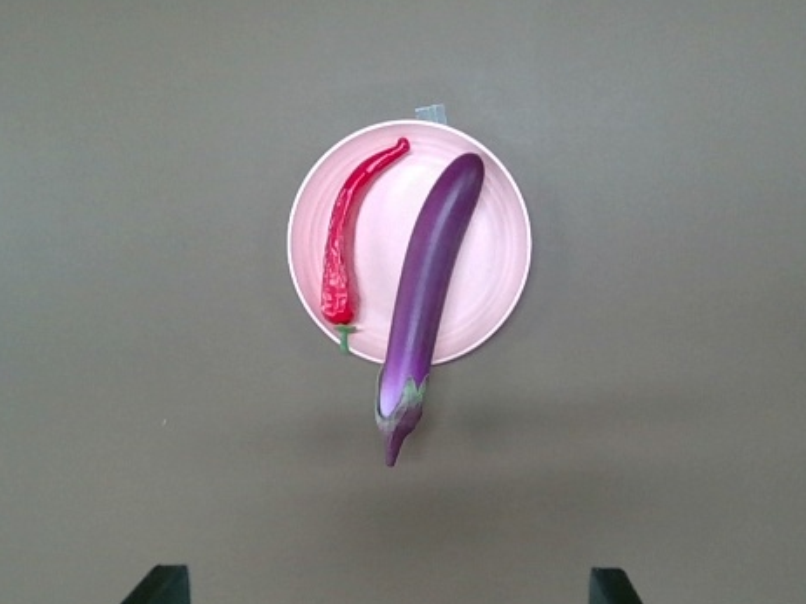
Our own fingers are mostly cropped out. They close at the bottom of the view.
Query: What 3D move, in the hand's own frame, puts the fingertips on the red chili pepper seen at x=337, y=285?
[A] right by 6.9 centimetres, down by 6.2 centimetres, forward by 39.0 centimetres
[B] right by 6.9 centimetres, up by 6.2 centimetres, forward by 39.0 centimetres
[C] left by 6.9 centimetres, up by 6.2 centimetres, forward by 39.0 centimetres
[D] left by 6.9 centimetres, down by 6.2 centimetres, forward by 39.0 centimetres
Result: [C] left by 6.9 centimetres, up by 6.2 centimetres, forward by 39.0 centimetres
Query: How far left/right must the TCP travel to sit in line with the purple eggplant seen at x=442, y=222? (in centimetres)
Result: Right by 1.6 centimetres
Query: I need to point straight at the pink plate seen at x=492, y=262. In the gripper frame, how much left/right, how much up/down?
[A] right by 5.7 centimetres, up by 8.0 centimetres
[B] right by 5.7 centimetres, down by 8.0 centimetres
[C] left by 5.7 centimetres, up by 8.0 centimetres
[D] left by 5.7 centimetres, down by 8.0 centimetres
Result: [A] right by 5.7 centimetres, up by 8.0 centimetres
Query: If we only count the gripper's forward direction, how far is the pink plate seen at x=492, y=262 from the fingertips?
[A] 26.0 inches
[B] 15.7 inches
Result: [B] 15.7 inches
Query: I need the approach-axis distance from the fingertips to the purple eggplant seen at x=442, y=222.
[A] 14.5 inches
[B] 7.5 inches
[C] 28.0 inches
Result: [A] 14.5 inches
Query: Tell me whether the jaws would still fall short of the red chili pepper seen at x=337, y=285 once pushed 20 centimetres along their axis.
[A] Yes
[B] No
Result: [A] Yes
